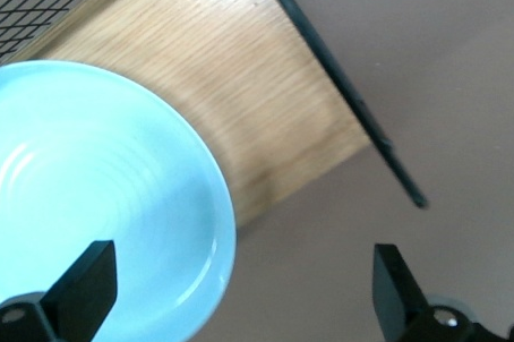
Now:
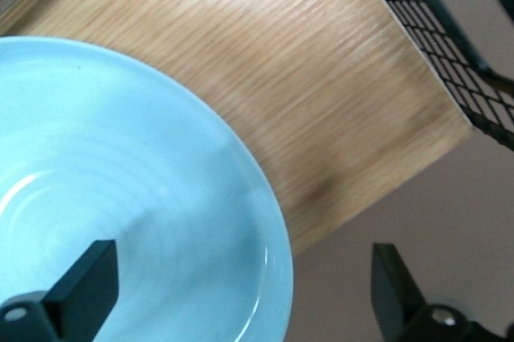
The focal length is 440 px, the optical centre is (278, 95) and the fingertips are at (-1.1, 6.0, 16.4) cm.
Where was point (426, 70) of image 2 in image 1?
[337, 96]
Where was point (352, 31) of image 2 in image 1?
[286, 65]
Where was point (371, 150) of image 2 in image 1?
[298, 150]
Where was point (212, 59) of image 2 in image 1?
[186, 79]
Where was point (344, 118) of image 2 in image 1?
[279, 126]
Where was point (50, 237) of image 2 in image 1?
[62, 202]
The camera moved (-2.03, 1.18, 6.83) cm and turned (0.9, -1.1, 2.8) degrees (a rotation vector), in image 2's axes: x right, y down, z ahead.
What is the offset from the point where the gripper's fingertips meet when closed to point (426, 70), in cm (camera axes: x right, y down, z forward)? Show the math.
Match in image 1: (337, 96)
Lens distortion: small
Without the rotation = (337, 96) rotated by (-0.9, 1.1, -2.8) degrees = (346, 100)
Shift in x = 346 - 426 = -80 px
Pixels from centre = 346 - 278 = 68 px
Depth = (focal length × move right - pixels from centre × move ahead) / shift = (440 × (-2.03) - 68 × 6.83) / (-80) = (-893.2 - 464.44) / (-80) = -1357.64 / (-80) = 17.0 cm
Right of the camera = (x - centre x) × depth / focal length = (426 - 278) × 17.0 / 440 = 5.7 cm
Down from the camera = (y - centre y) × depth / focal length = (70 - 95) × 17.0 / 440 = -1.0 cm
From the fingertips = (right, down, depth) - fingertips = (5.7, -1.0, 17.0) - (-1.1, 6.0, 16.4) = (6.8, -7.0, 0.6) cm
If I closed now, would that point be between the fingertips? no
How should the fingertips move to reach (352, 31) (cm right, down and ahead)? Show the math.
Match in image 1: (286, 65)
Lens distortion: small
Without the rotation = (286, 65) rotated by (-0.9, 1.1, -2.8) degrees = (293, 71)
Shift in x = 293 - 352 = -59 px
Pixels from centre = 293 - 278 = 15 px
Depth = (focal length × move right - pixels from centre × move ahead) / shift = (440 × (-2.03) - 15 × 6.83) / (-59) = (-893.2 - 102.45) / (-59) = -995.65 / (-59) = 16.9 cm
Right of the camera = (x - centre x) × depth / focal length = (352 - 278) × 16.9 / 440 = 2.8 cm
Down from the camera = (y - centre y) × depth / focal length = (31 - 95) × 16.9 / 440 = -2.5 cm
From the fingertips = (right, down, depth) - fingertips = (2.8, -2.5, 16.9) - (-1.1, 6.0, 16.4) = (3.9, -8.5, 0.5) cm
If I closed now, would that point be between the fingertips? no
